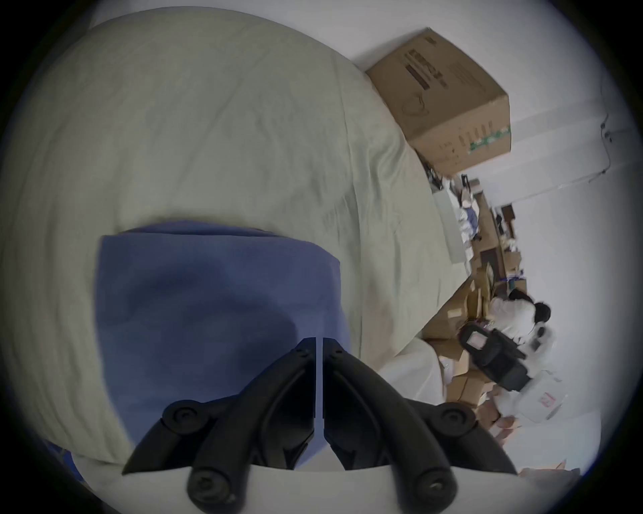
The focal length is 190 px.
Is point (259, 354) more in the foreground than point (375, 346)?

yes

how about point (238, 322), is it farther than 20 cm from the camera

no

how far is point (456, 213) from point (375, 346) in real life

61.2 cm

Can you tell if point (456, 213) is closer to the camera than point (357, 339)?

no

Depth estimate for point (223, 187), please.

16.0 cm

